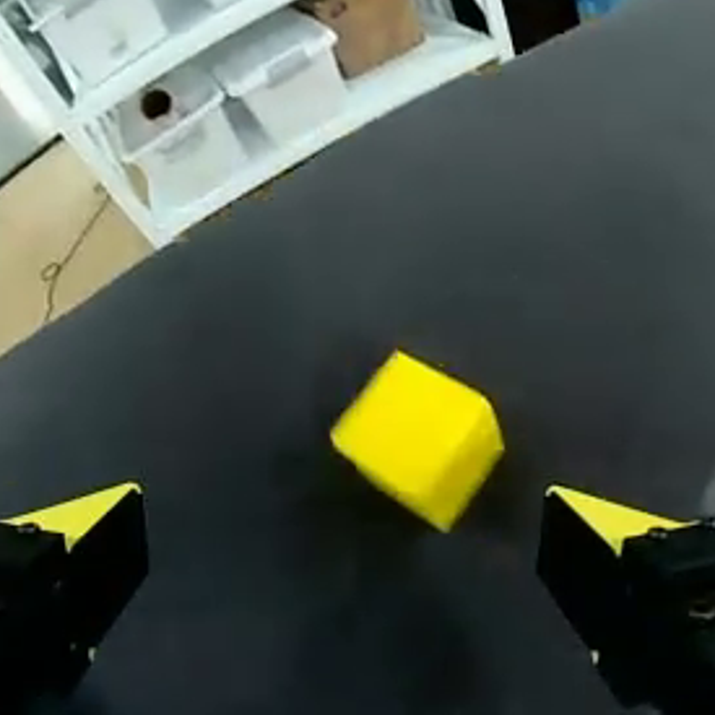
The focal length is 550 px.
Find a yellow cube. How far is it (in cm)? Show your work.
Position in the image: (422, 432)
Endpoints: (383, 490), (459, 382)
Size in the image = sqrt((459 - 383)**2 + (490 - 382)**2) = 132 px
True size ~ 3.3 cm
Depth = focal length * true size / size in the image = 550 * 3.3 / 132 = 13.8 cm
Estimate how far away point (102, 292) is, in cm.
27.1
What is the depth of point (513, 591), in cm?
12.2
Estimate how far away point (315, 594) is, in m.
0.140
